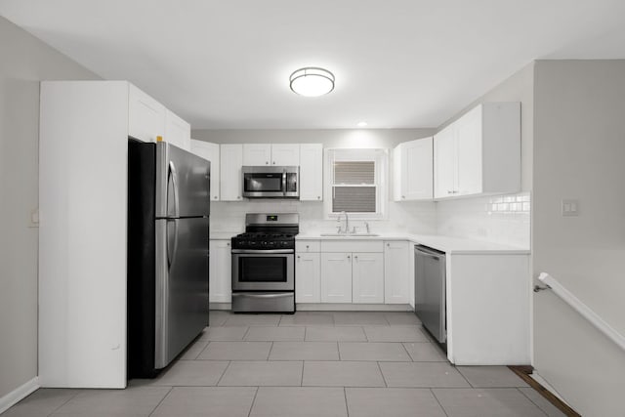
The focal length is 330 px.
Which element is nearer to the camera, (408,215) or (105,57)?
(105,57)

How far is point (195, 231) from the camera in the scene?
288 centimetres

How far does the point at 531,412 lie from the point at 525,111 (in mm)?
2177

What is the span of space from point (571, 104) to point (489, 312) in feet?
5.73

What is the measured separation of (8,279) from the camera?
6.68 ft

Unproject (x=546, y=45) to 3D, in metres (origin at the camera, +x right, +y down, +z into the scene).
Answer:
(1.67, -1.17, 2.33)

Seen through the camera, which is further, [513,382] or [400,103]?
[400,103]

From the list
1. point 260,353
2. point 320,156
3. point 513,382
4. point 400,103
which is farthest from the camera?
point 320,156

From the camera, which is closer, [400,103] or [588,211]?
[588,211]

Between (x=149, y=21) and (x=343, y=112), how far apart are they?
7.40 feet

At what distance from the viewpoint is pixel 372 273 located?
13.0 ft

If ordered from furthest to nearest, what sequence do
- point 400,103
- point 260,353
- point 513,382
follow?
point 400,103 → point 260,353 → point 513,382

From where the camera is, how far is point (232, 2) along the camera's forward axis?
1871 mm

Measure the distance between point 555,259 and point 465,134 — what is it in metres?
1.29

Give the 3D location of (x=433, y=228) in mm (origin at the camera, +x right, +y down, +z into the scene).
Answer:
(1700, 275, 4586)

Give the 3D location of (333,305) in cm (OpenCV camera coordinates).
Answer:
(26, 119, 401)

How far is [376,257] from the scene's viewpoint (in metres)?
3.96

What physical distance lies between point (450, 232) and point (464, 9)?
9.20 ft

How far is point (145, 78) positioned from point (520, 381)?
12.9 feet

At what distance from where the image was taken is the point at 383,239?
13.0ft

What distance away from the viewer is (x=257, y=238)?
3971 mm

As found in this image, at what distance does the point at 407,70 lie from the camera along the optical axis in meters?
2.73

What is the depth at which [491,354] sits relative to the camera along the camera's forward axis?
2.59m
